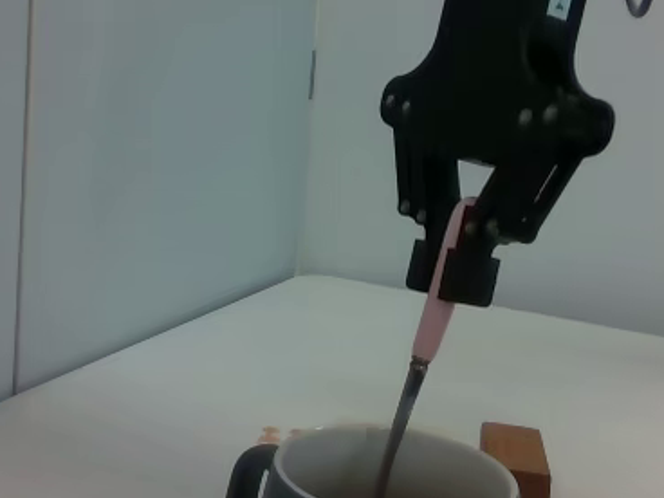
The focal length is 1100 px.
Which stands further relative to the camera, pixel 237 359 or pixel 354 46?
pixel 354 46

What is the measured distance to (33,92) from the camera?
613 millimetres

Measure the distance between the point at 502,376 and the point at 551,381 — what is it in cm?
3.1

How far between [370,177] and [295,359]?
10.08 inches

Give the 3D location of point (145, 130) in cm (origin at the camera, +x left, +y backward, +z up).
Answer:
(12.5, -72.5, 7.9)

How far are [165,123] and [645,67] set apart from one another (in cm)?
38.1

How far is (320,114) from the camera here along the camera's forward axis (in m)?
0.962

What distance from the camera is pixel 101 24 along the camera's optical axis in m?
0.662

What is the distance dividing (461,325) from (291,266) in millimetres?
179

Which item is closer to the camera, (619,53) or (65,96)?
(65,96)

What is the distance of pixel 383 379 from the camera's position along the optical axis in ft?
2.388

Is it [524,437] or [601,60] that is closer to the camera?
[524,437]

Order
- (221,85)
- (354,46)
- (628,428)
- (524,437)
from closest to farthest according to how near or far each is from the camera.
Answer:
(524,437) < (628,428) < (221,85) < (354,46)

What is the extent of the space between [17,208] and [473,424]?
294 millimetres

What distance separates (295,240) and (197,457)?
0.417m

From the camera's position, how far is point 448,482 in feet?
1.269

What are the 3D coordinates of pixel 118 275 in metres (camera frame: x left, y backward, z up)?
(0.142, -0.724, -0.018)

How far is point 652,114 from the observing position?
0.880 meters

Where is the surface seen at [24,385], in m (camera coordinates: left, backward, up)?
(0.184, -0.650, -0.082)

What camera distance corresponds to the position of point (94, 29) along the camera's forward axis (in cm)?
65.5

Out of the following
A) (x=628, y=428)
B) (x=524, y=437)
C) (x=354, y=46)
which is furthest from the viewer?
(x=354, y=46)

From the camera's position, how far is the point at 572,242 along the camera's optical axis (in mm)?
916

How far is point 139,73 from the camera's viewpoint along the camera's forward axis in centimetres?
70.8
